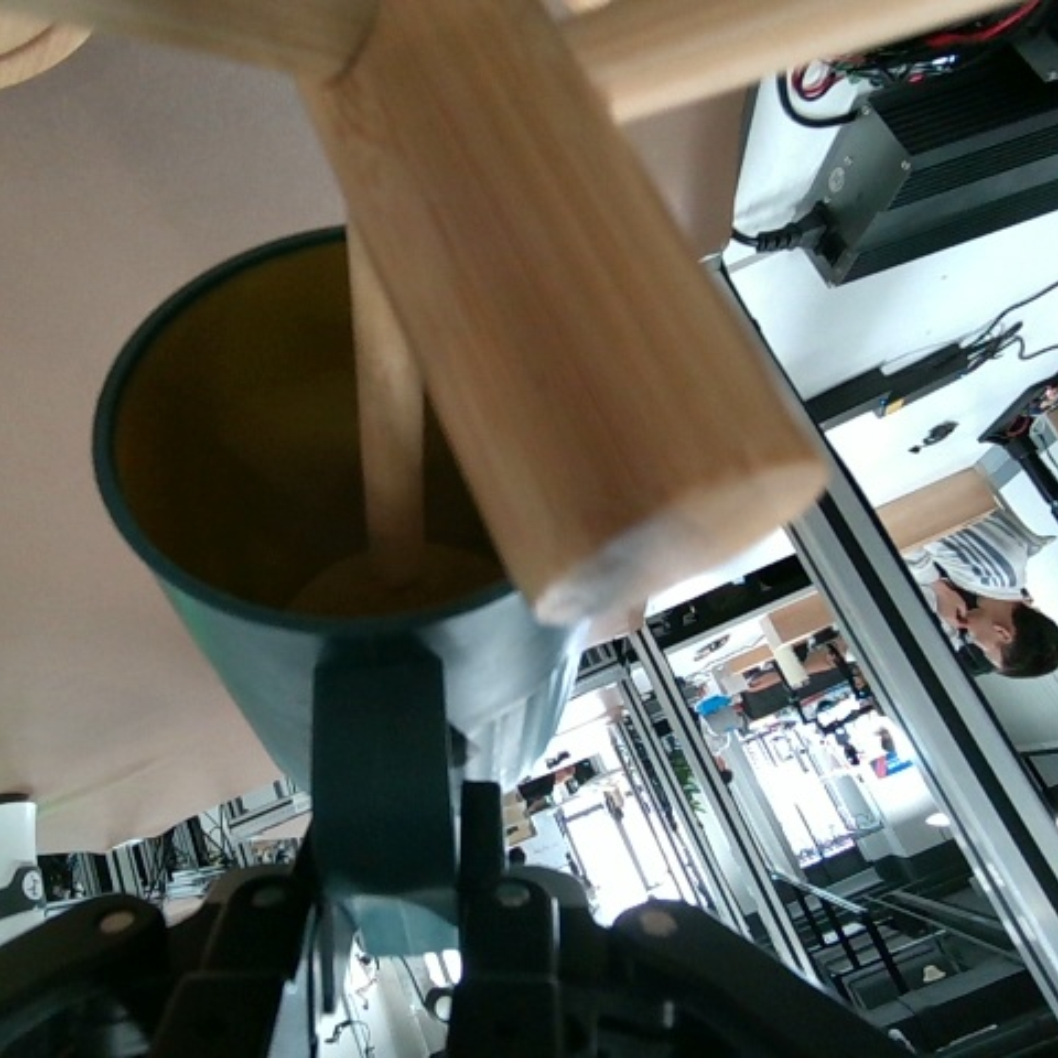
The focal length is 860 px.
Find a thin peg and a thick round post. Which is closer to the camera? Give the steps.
Thin peg: at (389, 408), depth ≈ 10.6 cm
Thick round post: at (578, 300), depth ≈ 6.2 cm
Comparison: 6.2 < 10.6
Answer: thick round post
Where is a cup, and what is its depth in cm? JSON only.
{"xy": [270, 640], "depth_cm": 10.9}
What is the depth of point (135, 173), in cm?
35.7
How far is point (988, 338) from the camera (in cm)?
97.5
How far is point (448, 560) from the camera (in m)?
0.147
